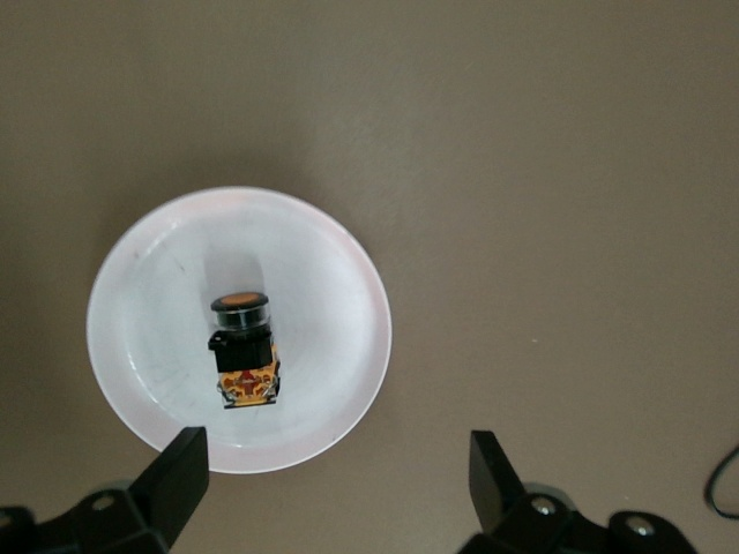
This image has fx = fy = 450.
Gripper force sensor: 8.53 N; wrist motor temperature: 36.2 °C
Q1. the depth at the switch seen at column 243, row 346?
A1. Depth: 26.7 cm.

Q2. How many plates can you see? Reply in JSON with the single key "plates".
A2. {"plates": 1}

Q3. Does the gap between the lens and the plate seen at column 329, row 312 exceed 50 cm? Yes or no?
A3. No

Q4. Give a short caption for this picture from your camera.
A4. Push-button switch on a white plate

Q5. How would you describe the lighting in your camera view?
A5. The lighting is rather dim and soft, with a faint shadow around the plate.

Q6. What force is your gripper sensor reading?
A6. 8.53 N

